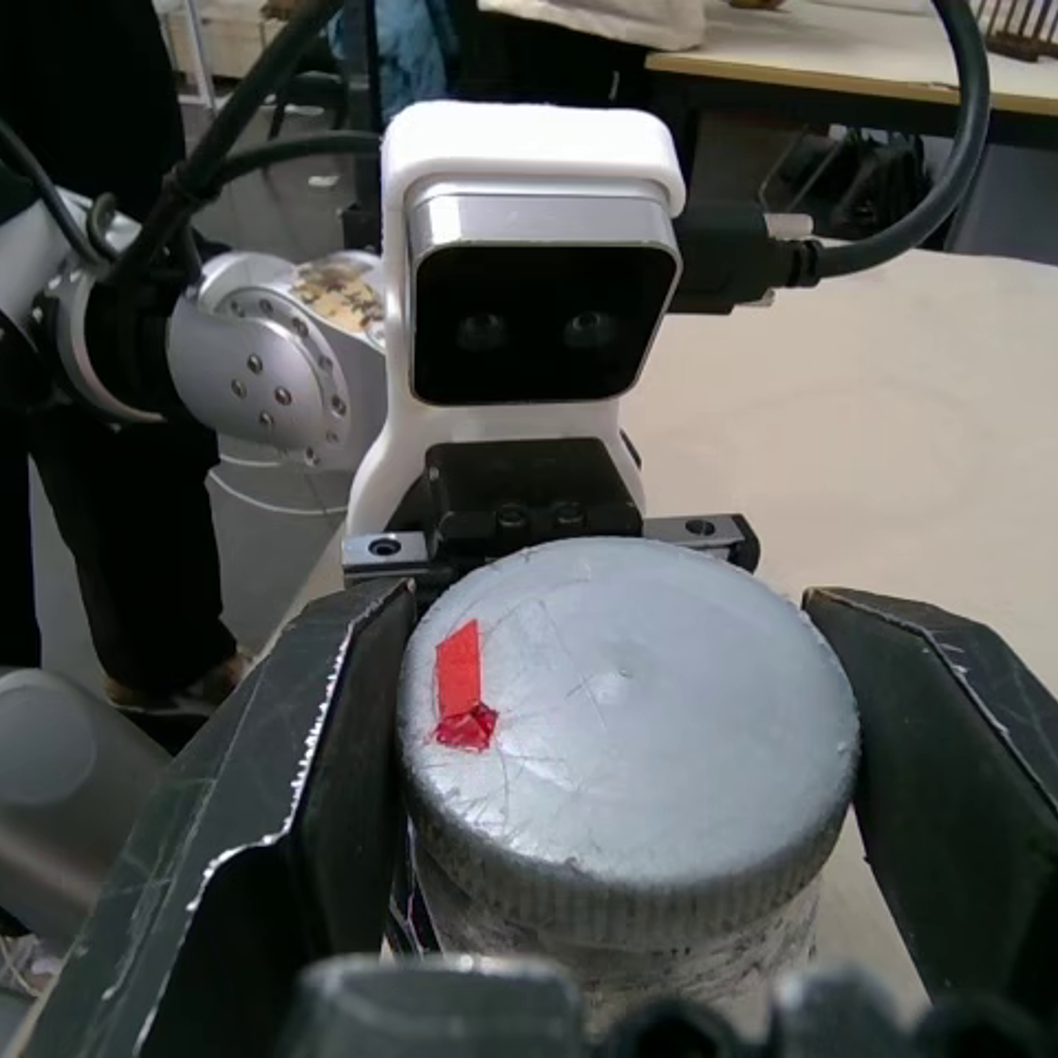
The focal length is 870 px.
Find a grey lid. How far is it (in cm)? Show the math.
Position in the image: (655, 794)
Endpoints: (402, 741), (856, 741)
Apparent size = 856 - 402 = 454 px
Physical size: about 4.3 cm
Depth = focal length * physical size / apparent size = 870 * 4.3 / 454 = 8.2 cm
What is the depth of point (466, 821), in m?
0.077
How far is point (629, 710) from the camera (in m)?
0.083
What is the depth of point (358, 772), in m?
0.072
